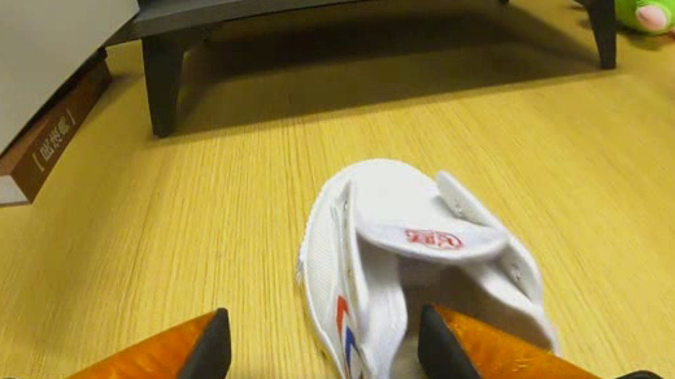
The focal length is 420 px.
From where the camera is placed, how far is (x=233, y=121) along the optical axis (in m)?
0.340

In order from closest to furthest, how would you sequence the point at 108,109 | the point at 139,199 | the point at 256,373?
the point at 256,373, the point at 139,199, the point at 108,109

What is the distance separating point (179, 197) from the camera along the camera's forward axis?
0.276 metres

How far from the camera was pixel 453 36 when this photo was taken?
425mm

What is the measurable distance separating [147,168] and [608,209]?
332mm

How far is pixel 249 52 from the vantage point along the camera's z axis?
443mm

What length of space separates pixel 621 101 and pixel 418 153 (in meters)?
0.204

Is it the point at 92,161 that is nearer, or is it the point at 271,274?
the point at 271,274

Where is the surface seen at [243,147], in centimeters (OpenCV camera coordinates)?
(-7.2, -3.6, 31.2)

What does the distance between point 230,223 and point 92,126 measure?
0.750 feet

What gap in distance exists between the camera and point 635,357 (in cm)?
15.1

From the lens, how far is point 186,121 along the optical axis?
350 millimetres

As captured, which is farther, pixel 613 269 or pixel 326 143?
pixel 326 143

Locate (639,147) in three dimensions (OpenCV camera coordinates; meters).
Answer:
(0.231, -0.029, 0.256)

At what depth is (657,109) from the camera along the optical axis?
0.288 m

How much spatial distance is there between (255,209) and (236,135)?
0.095 meters

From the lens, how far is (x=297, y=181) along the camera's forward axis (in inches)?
10.88

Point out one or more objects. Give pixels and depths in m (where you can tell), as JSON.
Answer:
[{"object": "wooden floor", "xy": [674, 213], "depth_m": 0.209}, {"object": "small green toy", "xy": [654, 12], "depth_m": 0.332}, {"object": "white shoe", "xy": [414, 304]}]
